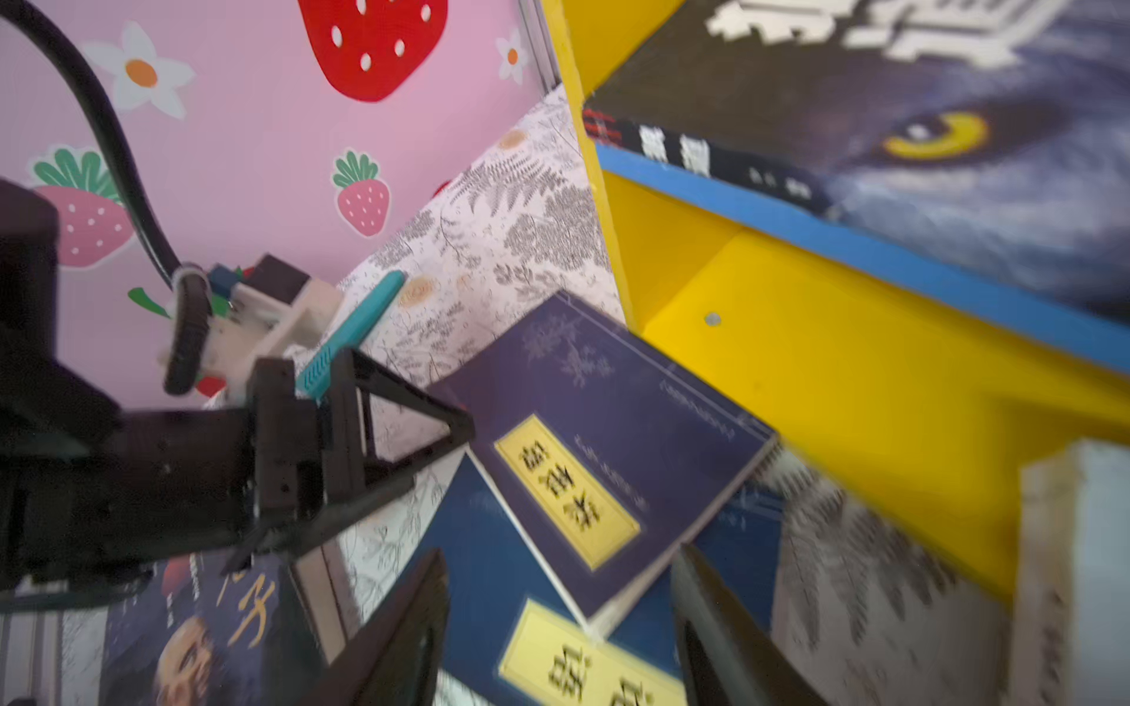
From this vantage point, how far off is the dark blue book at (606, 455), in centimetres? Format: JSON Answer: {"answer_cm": 22.4}
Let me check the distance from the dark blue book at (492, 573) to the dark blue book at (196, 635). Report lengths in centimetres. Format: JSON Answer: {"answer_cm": 19.7}
